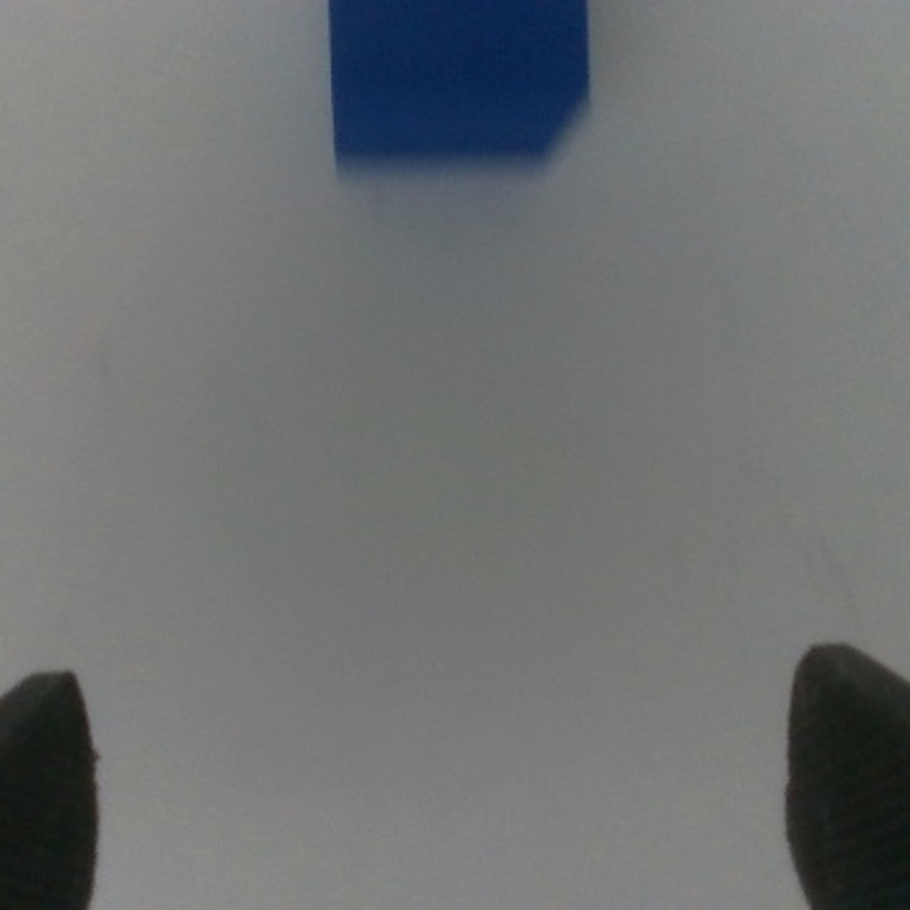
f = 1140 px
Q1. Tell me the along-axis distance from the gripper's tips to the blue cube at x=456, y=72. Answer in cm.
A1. 12.1 cm

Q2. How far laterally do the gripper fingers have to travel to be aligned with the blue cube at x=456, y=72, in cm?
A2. right 0.4 cm

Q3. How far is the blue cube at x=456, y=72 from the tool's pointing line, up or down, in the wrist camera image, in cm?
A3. up 6.2 cm

